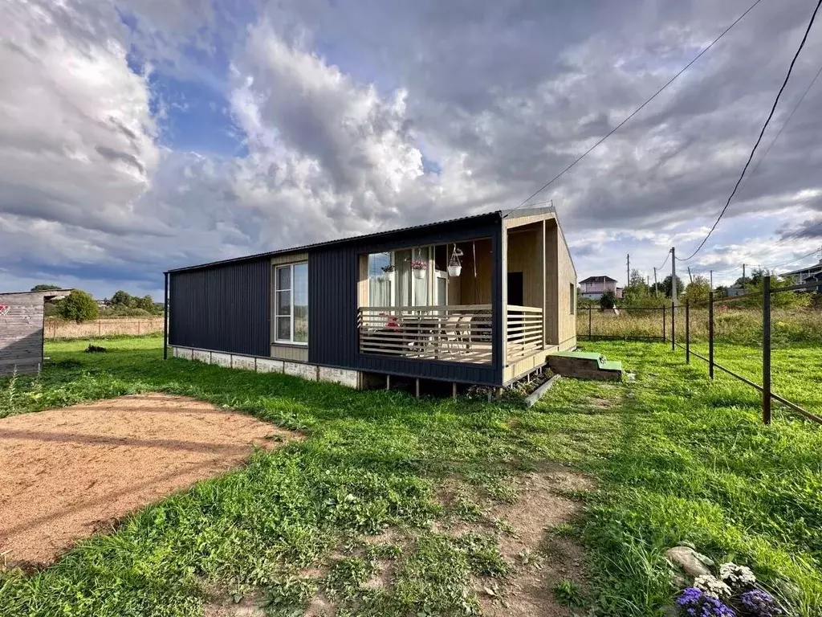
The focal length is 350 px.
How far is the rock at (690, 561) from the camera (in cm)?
192.7
